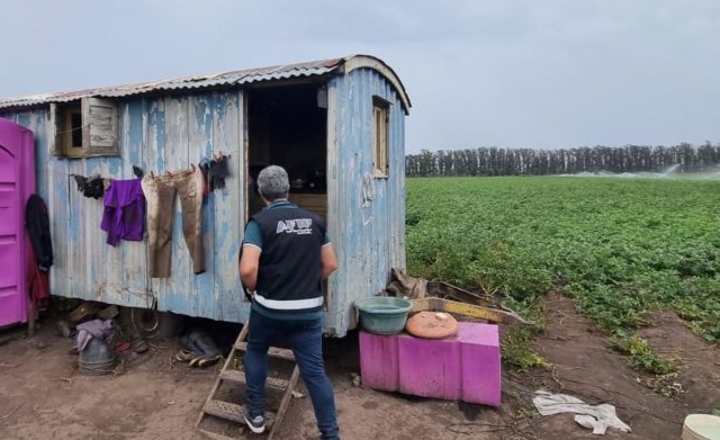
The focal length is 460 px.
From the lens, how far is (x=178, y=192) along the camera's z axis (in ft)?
17.4

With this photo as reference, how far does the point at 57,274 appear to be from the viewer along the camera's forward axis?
6.31 metres

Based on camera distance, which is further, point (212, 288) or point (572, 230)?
point (572, 230)

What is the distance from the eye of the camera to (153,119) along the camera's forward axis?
546cm

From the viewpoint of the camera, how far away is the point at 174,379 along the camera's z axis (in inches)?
200

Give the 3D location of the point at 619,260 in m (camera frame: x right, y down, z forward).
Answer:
(4.95, 0.77, 8.72)

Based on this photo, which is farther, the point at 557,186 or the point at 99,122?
the point at 557,186

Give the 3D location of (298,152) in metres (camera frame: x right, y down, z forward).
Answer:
(-1.18, -1.30, 8.79)

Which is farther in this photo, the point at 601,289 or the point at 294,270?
the point at 601,289

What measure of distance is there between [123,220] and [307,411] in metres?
3.23

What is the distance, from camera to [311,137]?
28.5 feet

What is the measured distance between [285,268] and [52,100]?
4488 millimetres

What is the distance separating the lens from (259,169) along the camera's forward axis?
818 centimetres

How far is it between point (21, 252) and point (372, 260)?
456 cm

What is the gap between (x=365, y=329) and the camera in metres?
4.76

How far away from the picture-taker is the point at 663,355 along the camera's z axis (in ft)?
17.8

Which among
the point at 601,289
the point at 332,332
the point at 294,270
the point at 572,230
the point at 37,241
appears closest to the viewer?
the point at 294,270

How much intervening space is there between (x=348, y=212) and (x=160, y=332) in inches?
122

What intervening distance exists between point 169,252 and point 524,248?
25.4ft

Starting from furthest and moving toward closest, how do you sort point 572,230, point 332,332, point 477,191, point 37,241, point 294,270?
point 477,191 > point 572,230 > point 37,241 > point 332,332 > point 294,270

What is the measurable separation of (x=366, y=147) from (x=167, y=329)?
345cm

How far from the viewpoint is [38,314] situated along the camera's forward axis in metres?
6.39

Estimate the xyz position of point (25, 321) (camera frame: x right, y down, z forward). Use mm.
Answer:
(-4378, 1319, 6104)
